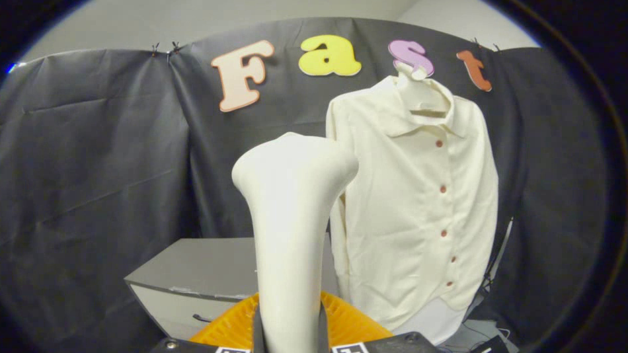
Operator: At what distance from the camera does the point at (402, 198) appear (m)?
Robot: 0.381 metres
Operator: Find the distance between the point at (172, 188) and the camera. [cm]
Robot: 68.6 centimetres
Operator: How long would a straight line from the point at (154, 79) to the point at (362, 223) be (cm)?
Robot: 99.3 centimetres
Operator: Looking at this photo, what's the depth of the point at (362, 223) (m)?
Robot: 0.383 metres
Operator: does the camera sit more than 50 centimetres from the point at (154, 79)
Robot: yes
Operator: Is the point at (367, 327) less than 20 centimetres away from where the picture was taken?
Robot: yes
